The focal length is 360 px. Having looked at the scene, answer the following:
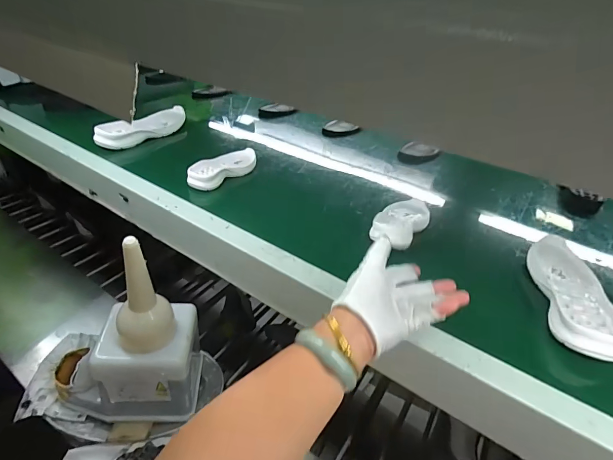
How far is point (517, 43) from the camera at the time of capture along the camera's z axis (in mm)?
792

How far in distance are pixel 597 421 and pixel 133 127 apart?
951 millimetres

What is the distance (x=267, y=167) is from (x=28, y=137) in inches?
24.15

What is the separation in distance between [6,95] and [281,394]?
1.41 meters

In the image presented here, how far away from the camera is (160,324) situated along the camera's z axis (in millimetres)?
582

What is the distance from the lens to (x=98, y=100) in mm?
479

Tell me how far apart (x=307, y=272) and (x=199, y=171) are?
13.19 inches

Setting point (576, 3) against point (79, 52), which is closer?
point (79, 52)

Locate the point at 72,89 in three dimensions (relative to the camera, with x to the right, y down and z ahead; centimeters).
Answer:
(-30.7, -18.4, 44.8)

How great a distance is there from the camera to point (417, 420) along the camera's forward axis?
954 mm

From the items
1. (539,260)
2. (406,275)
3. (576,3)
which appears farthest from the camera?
(576,3)

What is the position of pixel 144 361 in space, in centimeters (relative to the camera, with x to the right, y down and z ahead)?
(-24.9, 20.2, 53.1)

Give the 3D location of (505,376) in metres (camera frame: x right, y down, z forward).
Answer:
(0.214, 0.158, 0.410)

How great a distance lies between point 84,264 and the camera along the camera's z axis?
105.9 cm

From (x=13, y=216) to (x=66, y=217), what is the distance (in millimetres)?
154

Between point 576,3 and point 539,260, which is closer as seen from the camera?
point 539,260

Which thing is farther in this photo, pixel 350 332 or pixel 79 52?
pixel 79 52

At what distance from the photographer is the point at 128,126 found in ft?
2.77

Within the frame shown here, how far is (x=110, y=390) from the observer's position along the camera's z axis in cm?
56.3

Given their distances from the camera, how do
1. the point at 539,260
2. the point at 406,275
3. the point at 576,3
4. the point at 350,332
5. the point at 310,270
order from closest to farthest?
the point at 350,332 < the point at 406,275 < the point at 310,270 < the point at 539,260 < the point at 576,3

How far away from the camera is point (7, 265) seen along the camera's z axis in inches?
44.61

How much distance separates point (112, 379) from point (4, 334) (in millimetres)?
1000

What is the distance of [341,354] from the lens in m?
0.33
